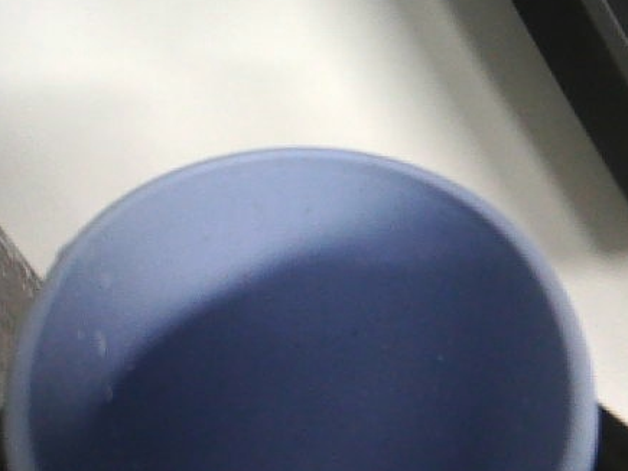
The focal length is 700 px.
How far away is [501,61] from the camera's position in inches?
12.48

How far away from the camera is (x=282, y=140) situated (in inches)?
13.99

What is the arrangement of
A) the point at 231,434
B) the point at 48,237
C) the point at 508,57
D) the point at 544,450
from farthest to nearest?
the point at 48,237 → the point at 508,57 → the point at 231,434 → the point at 544,450

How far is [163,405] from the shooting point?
0.10 metres

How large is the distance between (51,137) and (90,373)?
30.9cm

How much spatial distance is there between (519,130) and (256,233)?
0.23 metres

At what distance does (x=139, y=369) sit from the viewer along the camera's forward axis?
0.398 feet

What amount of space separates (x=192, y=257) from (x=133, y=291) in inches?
0.49

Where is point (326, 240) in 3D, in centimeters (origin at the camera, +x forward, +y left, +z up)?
(12.8, -0.2, -0.1)

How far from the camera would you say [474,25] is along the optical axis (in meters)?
0.31

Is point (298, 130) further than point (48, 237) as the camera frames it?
No

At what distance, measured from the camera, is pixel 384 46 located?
32.6 cm

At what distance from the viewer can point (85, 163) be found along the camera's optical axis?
1.272ft

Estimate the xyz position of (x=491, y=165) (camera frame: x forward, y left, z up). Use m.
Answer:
(0.338, -0.085, 0.033)

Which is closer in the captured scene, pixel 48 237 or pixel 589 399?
pixel 589 399

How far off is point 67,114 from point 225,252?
0.939 feet

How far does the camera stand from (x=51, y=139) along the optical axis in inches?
15.24

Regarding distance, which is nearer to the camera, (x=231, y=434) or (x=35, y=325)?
(x=35, y=325)

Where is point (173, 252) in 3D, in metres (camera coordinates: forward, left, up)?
(0.122, 0.024, -0.003)

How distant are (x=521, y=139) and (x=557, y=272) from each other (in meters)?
0.07

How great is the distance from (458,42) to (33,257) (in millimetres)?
268

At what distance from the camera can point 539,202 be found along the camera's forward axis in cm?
34.0

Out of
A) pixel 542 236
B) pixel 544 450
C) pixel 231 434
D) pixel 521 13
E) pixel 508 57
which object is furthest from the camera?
pixel 542 236
